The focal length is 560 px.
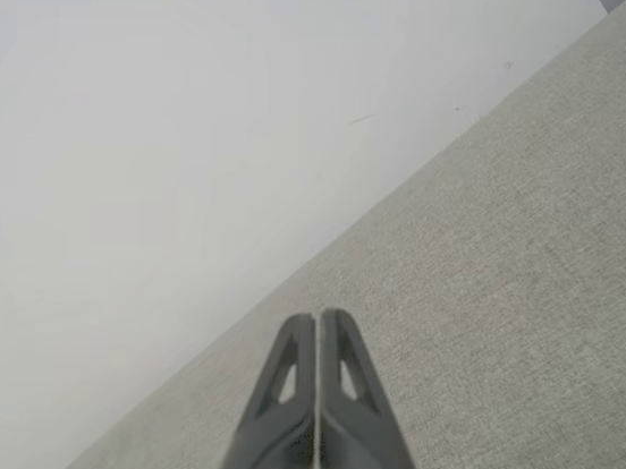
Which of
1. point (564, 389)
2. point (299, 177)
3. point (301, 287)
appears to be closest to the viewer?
point (564, 389)

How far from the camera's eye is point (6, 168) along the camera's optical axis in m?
0.503

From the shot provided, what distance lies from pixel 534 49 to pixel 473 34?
0.217 feet

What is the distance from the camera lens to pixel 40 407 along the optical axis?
23.86 inches

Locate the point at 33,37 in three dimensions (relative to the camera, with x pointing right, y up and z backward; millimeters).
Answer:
(-239, 168, -470)

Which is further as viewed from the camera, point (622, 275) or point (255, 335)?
point (255, 335)

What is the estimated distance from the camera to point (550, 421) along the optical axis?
0.212m

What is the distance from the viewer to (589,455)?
196mm

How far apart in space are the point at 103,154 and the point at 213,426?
0.272 metres

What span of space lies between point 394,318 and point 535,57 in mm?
365

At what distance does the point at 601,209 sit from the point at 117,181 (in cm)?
41.2

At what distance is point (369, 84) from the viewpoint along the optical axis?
0.530m

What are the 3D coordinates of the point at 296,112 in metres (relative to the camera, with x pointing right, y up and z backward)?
(-0.016, 0.115, -0.527)

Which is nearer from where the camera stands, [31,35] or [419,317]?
[419,317]

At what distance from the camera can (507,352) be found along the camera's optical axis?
0.805 feet

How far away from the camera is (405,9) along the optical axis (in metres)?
0.516

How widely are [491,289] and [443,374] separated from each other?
4.9 cm

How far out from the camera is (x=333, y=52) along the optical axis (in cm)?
51.6

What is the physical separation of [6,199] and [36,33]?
0.155 meters

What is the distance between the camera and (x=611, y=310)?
0.223 metres

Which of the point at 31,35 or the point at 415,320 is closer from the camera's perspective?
the point at 415,320

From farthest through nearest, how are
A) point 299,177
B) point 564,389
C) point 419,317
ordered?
1. point 299,177
2. point 419,317
3. point 564,389

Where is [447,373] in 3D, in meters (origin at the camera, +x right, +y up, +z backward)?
(0.062, -0.065, -0.261)
